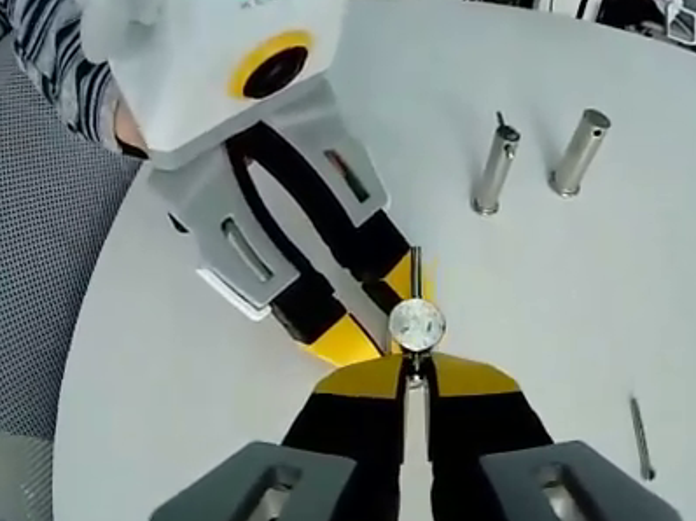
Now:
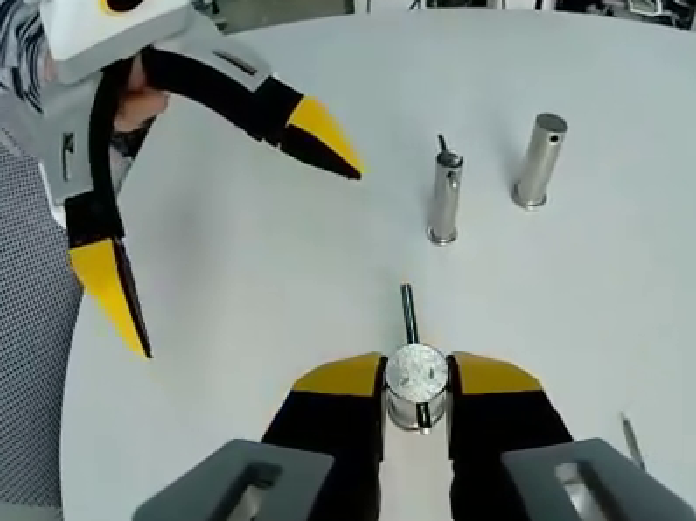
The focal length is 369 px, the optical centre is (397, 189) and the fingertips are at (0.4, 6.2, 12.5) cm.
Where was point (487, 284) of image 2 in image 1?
[519, 256]
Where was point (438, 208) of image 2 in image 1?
[486, 179]
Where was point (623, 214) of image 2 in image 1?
[647, 216]
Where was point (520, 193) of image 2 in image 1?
[557, 180]
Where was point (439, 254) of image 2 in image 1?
[480, 223]
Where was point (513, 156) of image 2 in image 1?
[552, 147]
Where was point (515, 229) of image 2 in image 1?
[549, 212]
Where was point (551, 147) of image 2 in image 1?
[593, 140]
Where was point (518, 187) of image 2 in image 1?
[555, 175]
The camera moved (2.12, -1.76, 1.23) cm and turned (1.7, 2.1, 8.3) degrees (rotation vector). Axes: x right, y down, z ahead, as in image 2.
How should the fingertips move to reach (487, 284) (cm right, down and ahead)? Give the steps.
Same point in image 1: (519, 256)
Lens distortion: small
Corrected for the turn = (519, 256) rotated by (-1.7, -2.1, -8.3) degrees = (514, 249)
Parallax in y = 249 − 284 = -35 px
Pixels from centre = 249 − 189 = 60 px
Depth = (focal length × move down − pixels from centre × move ahead) ÷ parallax = (369 × (-1.76) − 60 × 1.23) ÷ (-35) = (-649.44 − 73.8) ÷ (-35) = -723.24 ÷ (-35) = 20.7 cm
Right of the camera ≈ 5.2 cm
Down from the camera ≈ 5.5 cm
From the fingertips = (right, down, depth) − fingertips = (5.2, 5.5, 20.7) − (0.4, 6.2, 12.5) = (4.8, -0.7, 8.2) cm
Would closing now pinch that exact spot? no
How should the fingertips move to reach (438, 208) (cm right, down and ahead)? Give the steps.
Same point in image 1: (486, 179)
Lens distortion: too large to triangulate
Estimated depth ≈ 20.0 cm
Right of the camera = (x − centre x) × depth ÷ focal length = (438 − 397) × 20.0 ÷ 369 = 2.2 cm
Down from the camera = (y − centre y) × depth ÷ focal length = (208 − 189) × 20.0 ÷ 369 = 1.0 cm
From the fingertips = (right, down, depth) − fingertips = (2.2, 1.0, 20.0) − (0.4, 6.2, 12.5) = (1.8, -5.2, 7.5) cm
Would closing now pinch that exact spot? no
